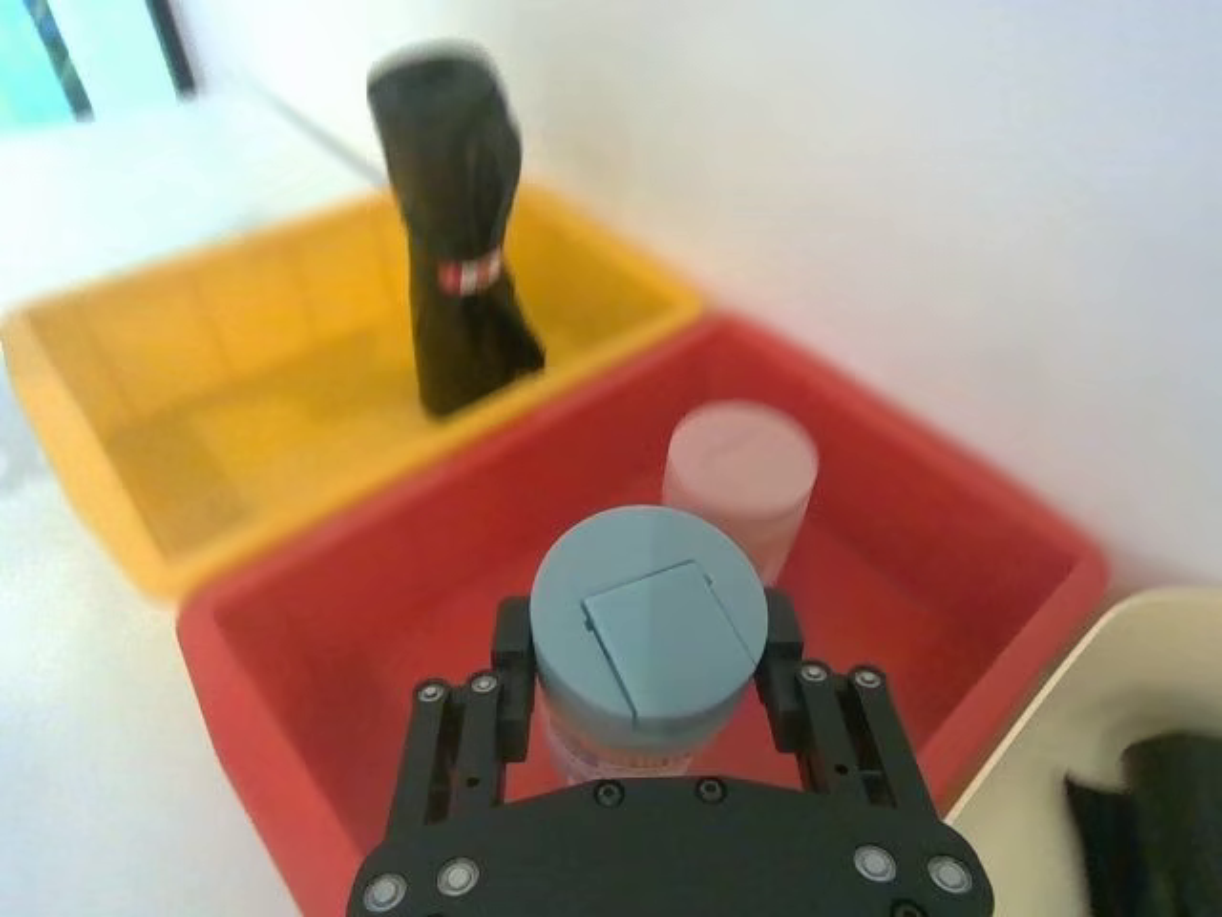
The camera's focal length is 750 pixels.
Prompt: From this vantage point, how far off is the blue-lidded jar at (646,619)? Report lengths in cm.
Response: approximately 15.5 cm

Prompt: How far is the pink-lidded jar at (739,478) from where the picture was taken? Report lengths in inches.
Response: approximately 9.4 in

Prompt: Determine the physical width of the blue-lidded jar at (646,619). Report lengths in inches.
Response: approximately 1.9 in

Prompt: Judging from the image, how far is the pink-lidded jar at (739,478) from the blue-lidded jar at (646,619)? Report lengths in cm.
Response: approximately 9.5 cm

